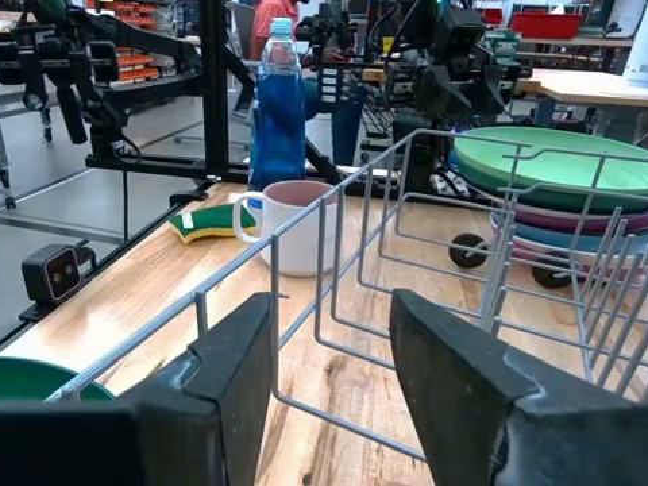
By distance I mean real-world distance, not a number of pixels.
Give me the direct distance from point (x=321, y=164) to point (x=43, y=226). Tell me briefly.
roughly 2.383 meters

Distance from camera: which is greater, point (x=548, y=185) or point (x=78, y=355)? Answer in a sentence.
Point (x=548, y=185) is deeper.

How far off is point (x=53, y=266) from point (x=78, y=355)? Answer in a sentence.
I get 0.106 meters.

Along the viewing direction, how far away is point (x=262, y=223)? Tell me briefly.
0.515 meters or so.

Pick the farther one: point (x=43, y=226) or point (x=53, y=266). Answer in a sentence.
Point (x=43, y=226) sits farther back.

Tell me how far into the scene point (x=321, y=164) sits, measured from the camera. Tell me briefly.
Depth: 0.770 meters.

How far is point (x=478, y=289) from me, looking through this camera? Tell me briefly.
0.516 meters, roughly.

